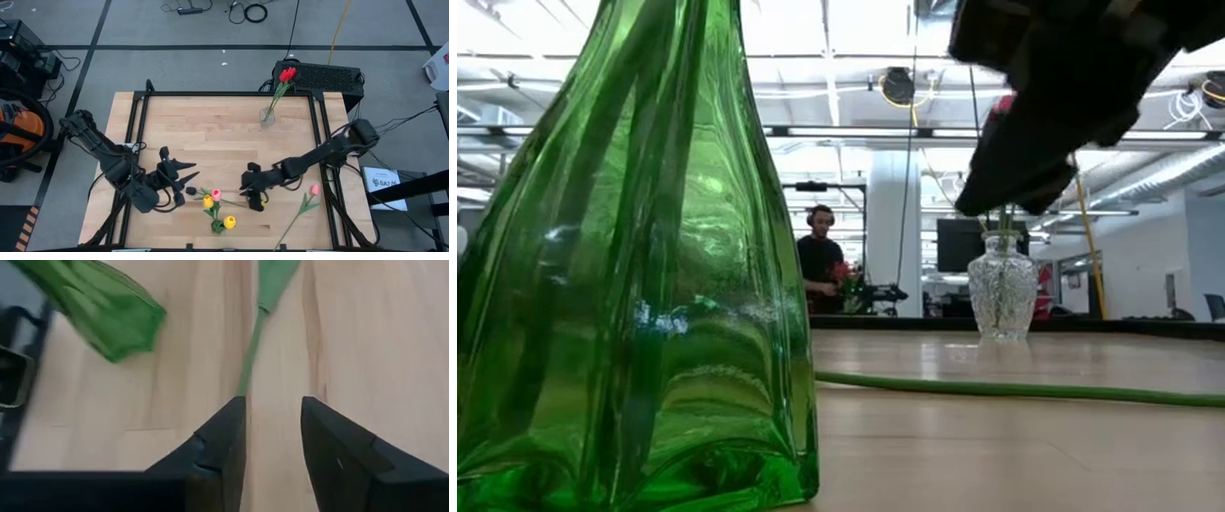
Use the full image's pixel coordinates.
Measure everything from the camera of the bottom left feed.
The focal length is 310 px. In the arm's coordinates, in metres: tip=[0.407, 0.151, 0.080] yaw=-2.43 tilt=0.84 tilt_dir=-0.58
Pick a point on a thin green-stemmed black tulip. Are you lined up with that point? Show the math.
Thin green-stemmed black tulip: pixel (268, 278)
Going straight down, the gripper lands at: (306, 443)
Gap right in the picture ≈ -0.018 m
Gap up in the picture ≈ 0.117 m
Picture right, in the arm's axes = (cos(yaw), sin(yaw)) = (cos(-2.43), sin(-2.43)) = (-0.757, -0.653)
Picture up, in the arm's axes = (-sin(yaw), cos(yaw)) = (0.653, -0.757)
Move = gap right × picture right + gap up × picture up = -0.018 × (-0.757, -0.653) + 0.117 × (0.653, -0.757) = (0.090, -0.077) m
New position = tip + move = (0.407, 0.151) + (0.090, -0.077) = (0.497, 0.074) m
Length of the move = √(0.090² + (-0.077)²) = 0.118 m
Lined up (within 0.02 m)? 0.118 ≥ 0.02, so no
